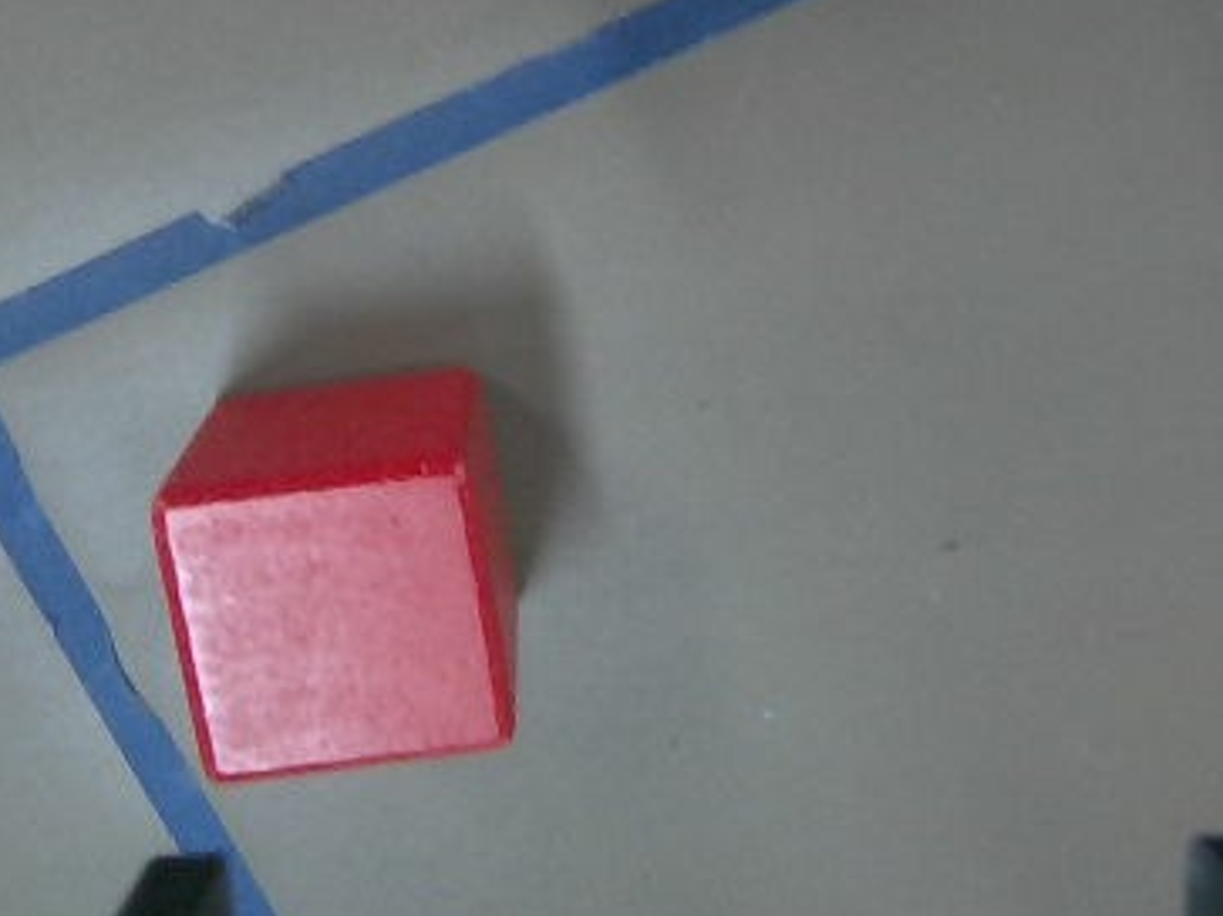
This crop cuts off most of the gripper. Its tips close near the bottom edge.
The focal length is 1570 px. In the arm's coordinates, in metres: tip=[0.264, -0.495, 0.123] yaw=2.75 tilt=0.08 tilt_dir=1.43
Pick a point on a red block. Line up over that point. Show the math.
Red block: pixel (331, 557)
Going straight down, the gripper lands at: (635, 502)
Error right in the picture ≈ -0.048 m
Error up in the picture ≈ 0.008 m (measured parallel to the ground, though from here the point appears below the landing spot)
Picture right, in the arm's axes = (cos(yaw), sin(yaw)) = (cos(2.75), sin(2.75)) = (-0.924, 0.382)
Picture up, in the arm's axes = (-sin(yaw), cos(yaw)) = (-0.382, -0.924)
Move = error right × picture right + error up × picture up = -0.048 × (-0.924, 0.382) + 0.008 × (-0.382, -0.924) = (0.041, -0.026) m
Target = tip + move = (0.264, -0.495) + (0.041, -0.026) = (0.305, -0.521) m
Length of the move = √(0.041² + (-0.026)²) = 0.049 m
Lined up before the move (within 0.02 m)? 0.049 ≥ 0.02, so no
